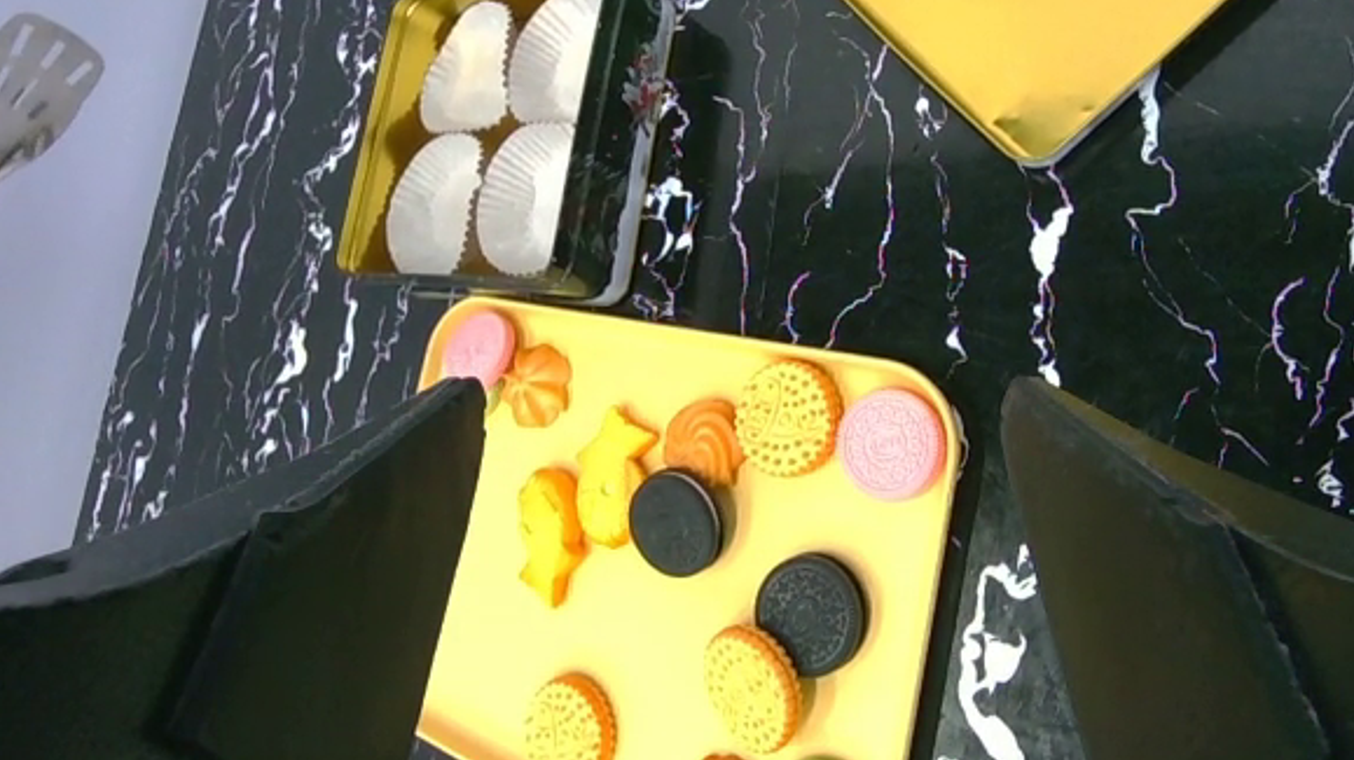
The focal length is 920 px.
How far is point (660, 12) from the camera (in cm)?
47.1
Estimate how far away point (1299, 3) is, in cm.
32.8
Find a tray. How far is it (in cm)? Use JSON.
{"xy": [651, 655], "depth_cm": 40.3}
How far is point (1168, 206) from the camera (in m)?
0.34
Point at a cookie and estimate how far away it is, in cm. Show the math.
Position in the image: (789, 417)
Edge pixels: (790, 358), (790, 478)
Size in the image = 478 - 358 = 120 px
Actual size ≈ 4.9 cm
Distance = focal length × actual size / size in the image = 920 × 4.9 / 120 = 37.6 cm
